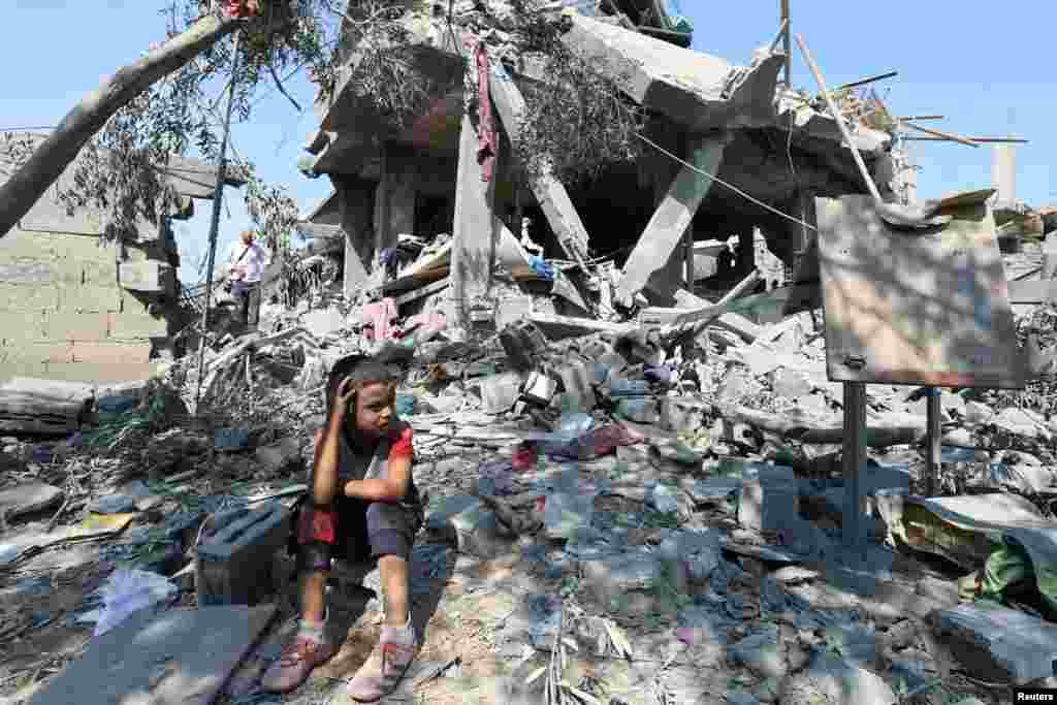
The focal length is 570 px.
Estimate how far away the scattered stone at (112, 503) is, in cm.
343.0
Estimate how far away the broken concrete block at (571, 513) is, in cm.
294.7
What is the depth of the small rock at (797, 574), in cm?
249.0
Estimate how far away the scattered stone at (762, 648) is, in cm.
196.6
